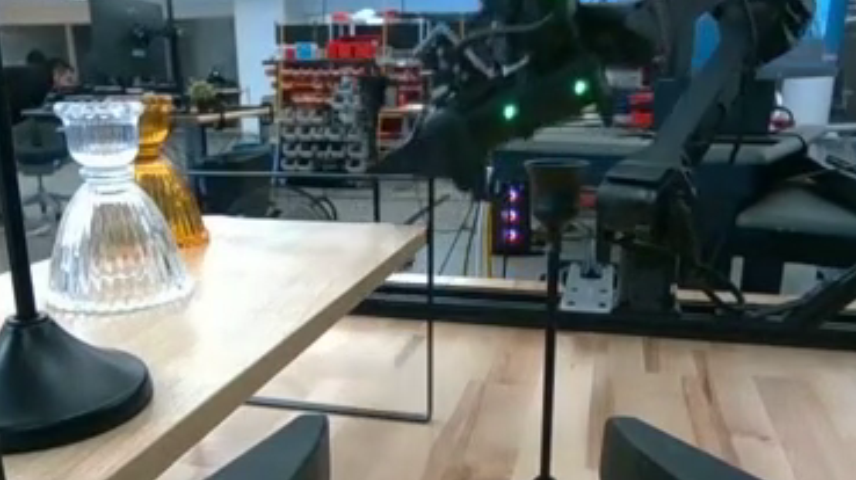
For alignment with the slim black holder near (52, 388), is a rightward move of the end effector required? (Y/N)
N

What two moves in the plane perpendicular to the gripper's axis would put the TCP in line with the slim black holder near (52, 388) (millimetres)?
124 mm left, 50 mm down

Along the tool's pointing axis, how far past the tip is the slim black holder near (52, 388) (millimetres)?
123 mm

